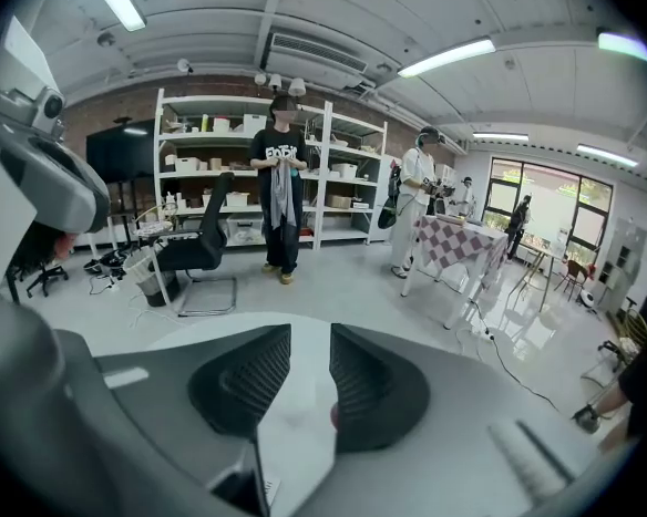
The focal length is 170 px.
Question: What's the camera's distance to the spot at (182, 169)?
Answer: Around 1.39 meters

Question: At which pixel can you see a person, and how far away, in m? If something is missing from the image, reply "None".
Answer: (284, 187), 1.27 meters

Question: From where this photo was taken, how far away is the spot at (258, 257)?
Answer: Around 2.10 meters

